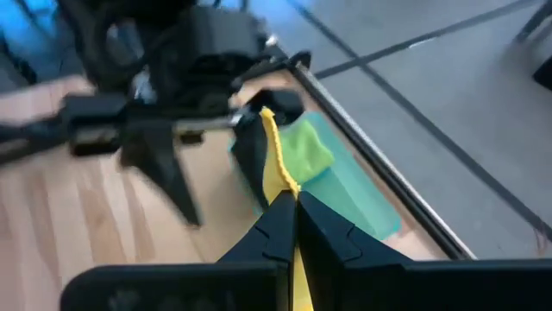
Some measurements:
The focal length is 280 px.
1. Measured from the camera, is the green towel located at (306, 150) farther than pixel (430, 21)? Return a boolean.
false
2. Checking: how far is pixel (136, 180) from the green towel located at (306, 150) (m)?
0.308 m
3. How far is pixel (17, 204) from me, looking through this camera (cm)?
46.1 cm
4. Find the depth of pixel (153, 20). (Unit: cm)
22.5 cm
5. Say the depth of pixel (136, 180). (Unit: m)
0.500 m
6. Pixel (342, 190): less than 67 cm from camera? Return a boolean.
true
